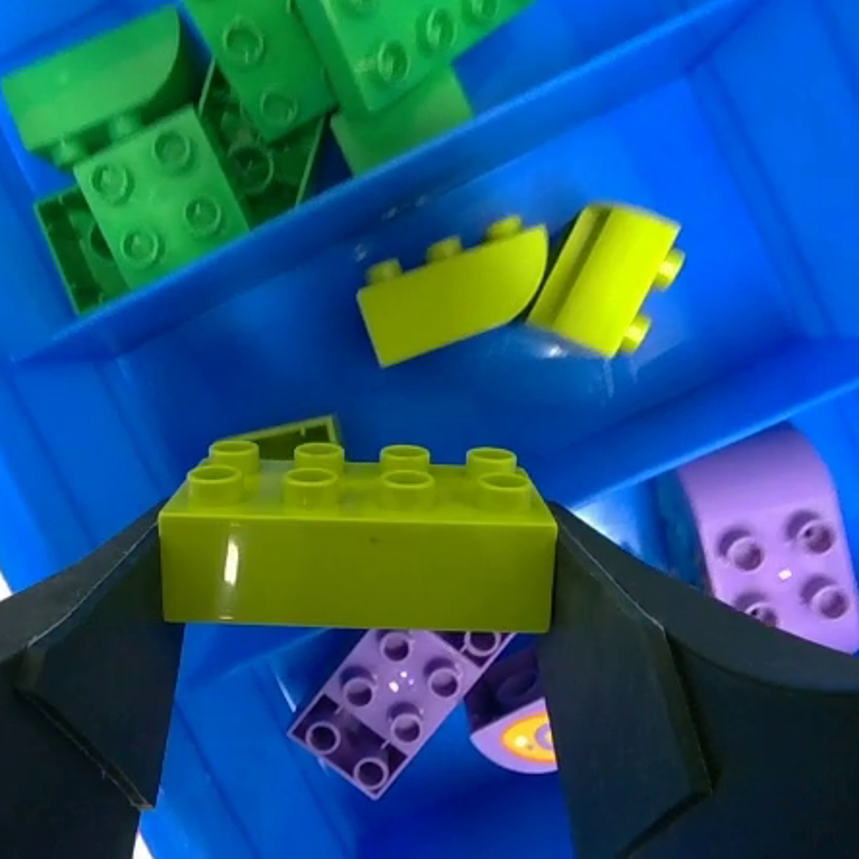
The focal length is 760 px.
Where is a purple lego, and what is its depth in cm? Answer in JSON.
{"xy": [403, 680], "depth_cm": 20.2}
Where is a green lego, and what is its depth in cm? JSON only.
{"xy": [312, 540], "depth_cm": 12.1}
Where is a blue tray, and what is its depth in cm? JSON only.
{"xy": [765, 86], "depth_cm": 16.7}
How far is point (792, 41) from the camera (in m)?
0.151
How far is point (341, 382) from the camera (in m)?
0.213
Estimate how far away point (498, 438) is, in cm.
21.2
